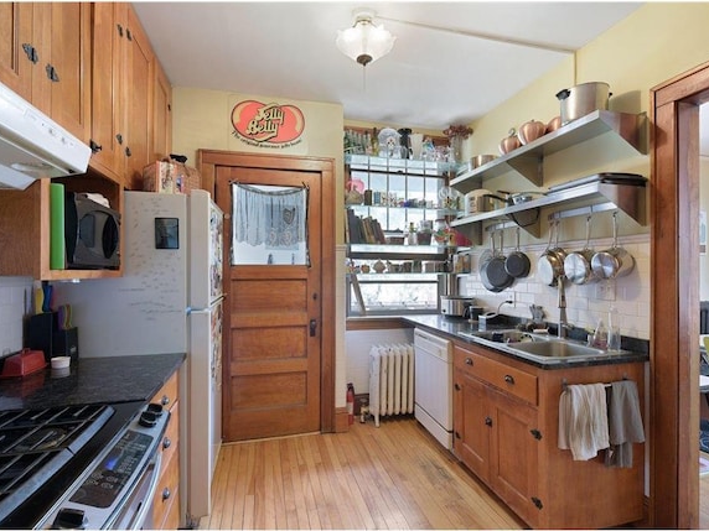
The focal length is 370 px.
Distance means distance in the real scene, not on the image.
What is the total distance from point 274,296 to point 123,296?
49.5 inches

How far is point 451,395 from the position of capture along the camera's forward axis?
256 cm

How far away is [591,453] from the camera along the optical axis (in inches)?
65.2

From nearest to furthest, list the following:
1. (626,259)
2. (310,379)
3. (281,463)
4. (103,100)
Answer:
1. (103,100)
2. (626,259)
3. (281,463)
4. (310,379)

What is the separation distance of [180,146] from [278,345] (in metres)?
1.73

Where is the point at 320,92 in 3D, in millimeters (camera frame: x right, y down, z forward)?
(-260, -1351, 2888)

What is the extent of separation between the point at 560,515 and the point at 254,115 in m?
3.23

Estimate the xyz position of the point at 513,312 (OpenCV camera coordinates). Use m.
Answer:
(1.26, 0.37, 2.86)

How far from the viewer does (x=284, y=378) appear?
3.02 m

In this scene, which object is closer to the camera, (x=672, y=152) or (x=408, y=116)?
(x=672, y=152)

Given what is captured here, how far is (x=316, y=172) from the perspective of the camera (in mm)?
3088

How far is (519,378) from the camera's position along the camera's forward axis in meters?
1.86

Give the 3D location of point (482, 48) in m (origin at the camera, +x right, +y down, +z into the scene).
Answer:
(0.81, -1.36, 2.28)

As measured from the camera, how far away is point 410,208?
348cm

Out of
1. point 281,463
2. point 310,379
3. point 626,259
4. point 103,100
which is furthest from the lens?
point 310,379

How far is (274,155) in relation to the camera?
3.00 m

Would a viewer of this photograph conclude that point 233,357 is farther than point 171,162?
Yes

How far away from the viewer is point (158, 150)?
2.49m

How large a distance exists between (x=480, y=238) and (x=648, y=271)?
1483mm

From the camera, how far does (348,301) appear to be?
3.46 metres

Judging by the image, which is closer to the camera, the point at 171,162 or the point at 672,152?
the point at 672,152

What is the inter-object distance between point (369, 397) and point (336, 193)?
1.81 meters

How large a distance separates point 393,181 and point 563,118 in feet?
5.61
